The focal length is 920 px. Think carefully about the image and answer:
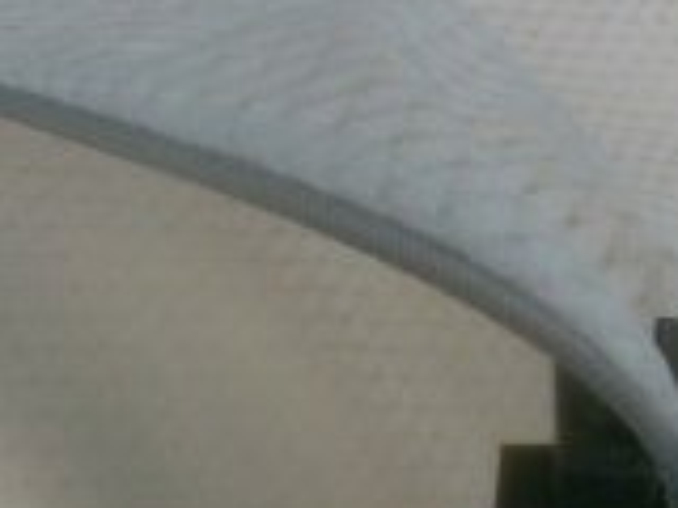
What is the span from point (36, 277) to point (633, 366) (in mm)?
134

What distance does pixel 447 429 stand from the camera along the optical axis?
0.18m

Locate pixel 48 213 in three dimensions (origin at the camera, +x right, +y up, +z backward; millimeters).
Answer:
(-54, 7, -195)

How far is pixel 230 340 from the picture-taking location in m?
0.19

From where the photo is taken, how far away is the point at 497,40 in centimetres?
22.2

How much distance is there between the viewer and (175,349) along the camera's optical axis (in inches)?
7.37

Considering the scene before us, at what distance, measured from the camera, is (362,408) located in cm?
18.5

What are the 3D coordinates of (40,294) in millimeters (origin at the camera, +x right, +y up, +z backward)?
(-54, -8, -189)

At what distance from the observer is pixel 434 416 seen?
0.607ft

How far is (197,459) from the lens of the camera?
180 millimetres

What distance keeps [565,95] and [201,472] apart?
0.391ft

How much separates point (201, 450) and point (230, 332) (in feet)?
0.08

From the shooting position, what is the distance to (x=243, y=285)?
19.3cm

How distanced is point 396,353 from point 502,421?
26mm

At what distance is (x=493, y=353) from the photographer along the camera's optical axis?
0.19m

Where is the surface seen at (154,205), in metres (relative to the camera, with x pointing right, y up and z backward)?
(-0.035, 0.009, -0.198)

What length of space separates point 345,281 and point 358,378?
0.02 m
